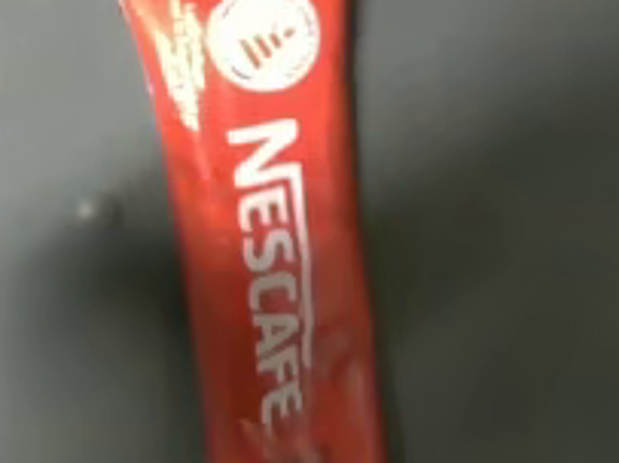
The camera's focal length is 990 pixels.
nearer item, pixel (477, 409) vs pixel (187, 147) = pixel (187, 147)
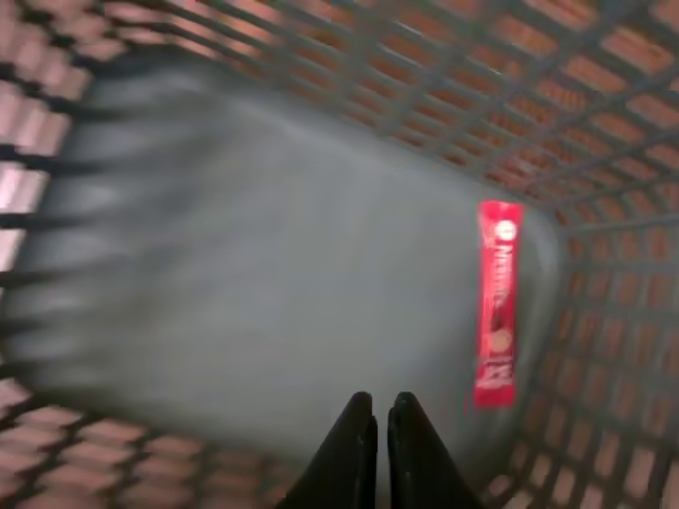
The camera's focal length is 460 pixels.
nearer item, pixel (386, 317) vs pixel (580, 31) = pixel (580, 31)
